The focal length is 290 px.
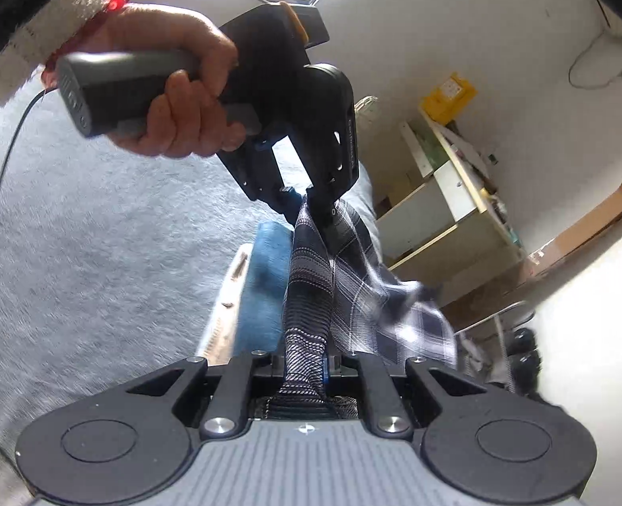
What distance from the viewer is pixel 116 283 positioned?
23.3cm

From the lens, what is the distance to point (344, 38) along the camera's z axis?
110.6 cm

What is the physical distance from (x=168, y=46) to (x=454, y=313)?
1.292m

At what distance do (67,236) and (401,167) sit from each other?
5.230 ft

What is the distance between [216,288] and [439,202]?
1046mm

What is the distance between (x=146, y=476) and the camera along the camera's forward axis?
0.037m

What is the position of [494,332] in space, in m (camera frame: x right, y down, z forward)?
(0.737, 0.309, 0.991)

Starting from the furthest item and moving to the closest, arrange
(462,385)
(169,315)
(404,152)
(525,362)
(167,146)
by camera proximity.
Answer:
1. (404,152)
2. (525,362)
3. (169,315)
4. (167,146)
5. (462,385)

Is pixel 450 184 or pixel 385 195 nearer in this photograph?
pixel 450 184

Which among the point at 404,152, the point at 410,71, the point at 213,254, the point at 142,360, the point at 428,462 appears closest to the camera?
the point at 428,462

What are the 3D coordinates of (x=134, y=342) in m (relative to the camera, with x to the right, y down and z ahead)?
(-0.155, 0.077, 0.219)

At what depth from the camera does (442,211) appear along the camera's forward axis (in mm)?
1124

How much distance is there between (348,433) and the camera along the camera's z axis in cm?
5.5

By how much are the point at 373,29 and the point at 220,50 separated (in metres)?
1.342

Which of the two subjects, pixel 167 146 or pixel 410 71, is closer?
pixel 167 146

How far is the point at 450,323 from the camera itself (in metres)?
1.144

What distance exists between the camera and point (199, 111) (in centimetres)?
15.3

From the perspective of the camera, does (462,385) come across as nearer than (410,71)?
Yes

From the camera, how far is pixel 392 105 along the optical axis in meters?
1.321

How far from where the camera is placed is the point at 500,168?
1232 mm

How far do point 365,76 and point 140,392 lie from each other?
149.6 centimetres

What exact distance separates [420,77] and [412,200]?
65.2cm

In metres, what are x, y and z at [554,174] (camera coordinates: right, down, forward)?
(1.116, -0.376, 0.983)
